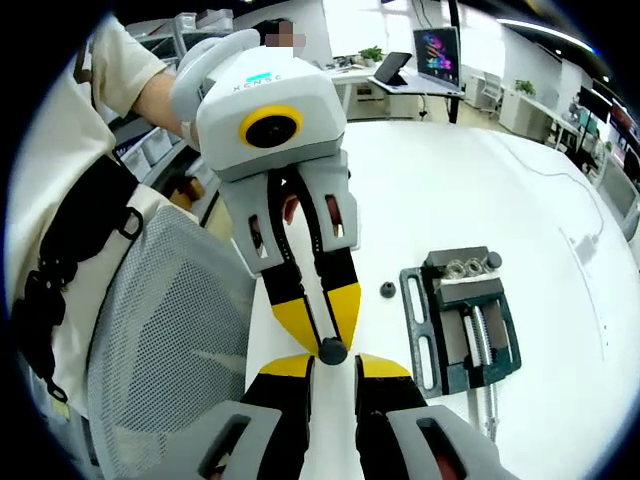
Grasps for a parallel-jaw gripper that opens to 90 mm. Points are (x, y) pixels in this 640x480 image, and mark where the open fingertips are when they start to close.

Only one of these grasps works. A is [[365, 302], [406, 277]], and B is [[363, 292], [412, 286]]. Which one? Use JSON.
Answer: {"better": "B", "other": "blocked"}

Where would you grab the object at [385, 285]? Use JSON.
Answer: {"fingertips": [[364, 292], [411, 288]]}

